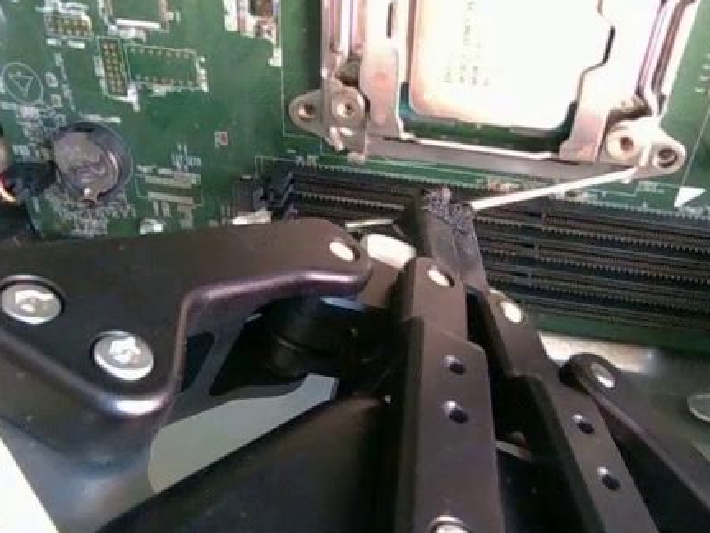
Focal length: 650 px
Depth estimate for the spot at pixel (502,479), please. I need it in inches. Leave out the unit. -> 3.4
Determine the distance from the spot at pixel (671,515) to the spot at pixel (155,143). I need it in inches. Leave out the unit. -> 6.4
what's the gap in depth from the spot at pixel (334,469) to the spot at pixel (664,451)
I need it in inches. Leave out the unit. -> 0.9
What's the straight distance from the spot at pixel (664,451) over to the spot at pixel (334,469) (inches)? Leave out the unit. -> 2.2
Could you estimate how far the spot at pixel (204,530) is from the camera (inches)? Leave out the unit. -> 2.4
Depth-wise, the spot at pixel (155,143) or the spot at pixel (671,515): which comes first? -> spot at pixel (671,515)
